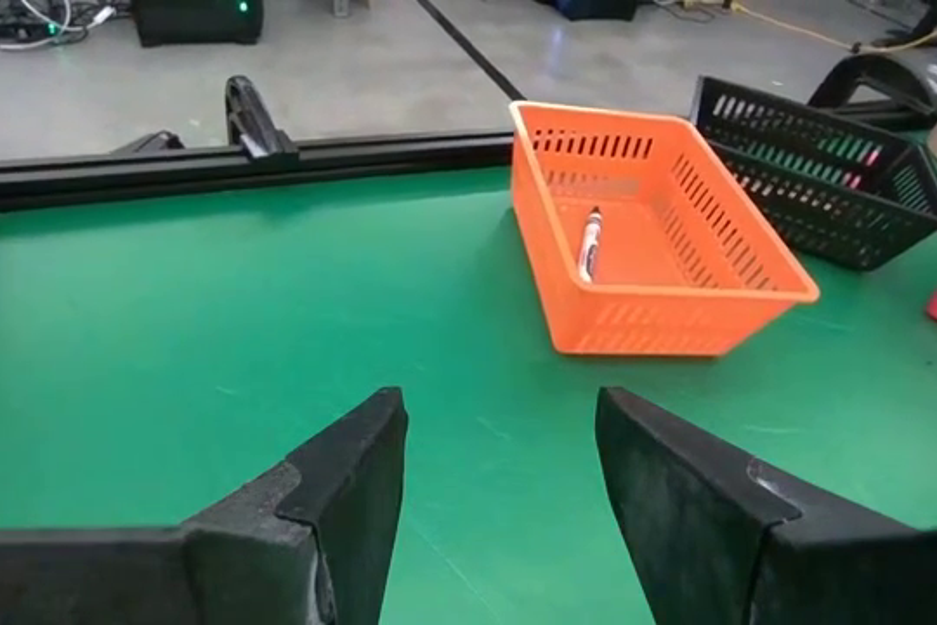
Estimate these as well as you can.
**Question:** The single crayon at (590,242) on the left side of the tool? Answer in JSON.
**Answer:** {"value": false}

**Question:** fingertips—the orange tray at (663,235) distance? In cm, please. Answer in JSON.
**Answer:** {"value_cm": 26.5}

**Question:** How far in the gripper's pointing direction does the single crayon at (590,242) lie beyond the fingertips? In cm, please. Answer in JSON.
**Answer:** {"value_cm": 21.5}

